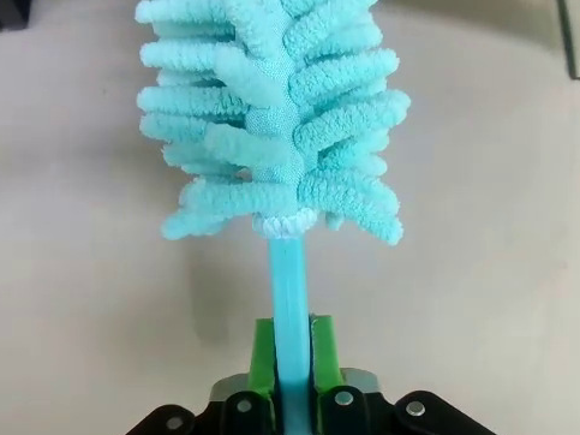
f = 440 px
**Need the farther of the fluffy teal duster at 271,88 and the spot at 483,418 from the camera.**
the spot at 483,418

**Which of the spot at 210,364 and the spot at 263,45 is at the greater distance from the camera?**
the spot at 210,364

**Checking: how far is the spot at 7,363 from my camera right now? Give it in centimetres.**
approximately 17.9 centimeters

**Could you check which is nearer to the camera, the spot at 496,333 or the spot at 369,142?**
the spot at 369,142

